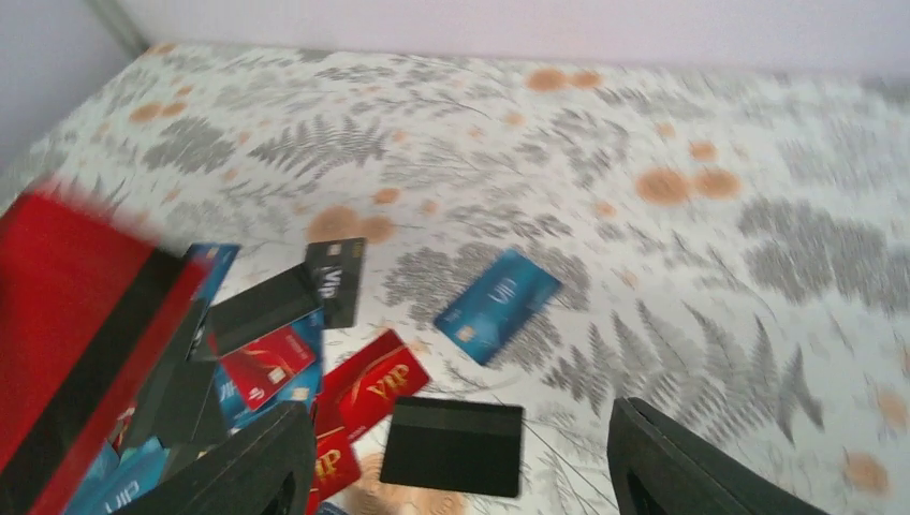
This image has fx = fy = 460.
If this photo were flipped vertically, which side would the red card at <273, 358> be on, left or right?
left
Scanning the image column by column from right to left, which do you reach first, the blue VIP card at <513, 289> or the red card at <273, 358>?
the blue VIP card
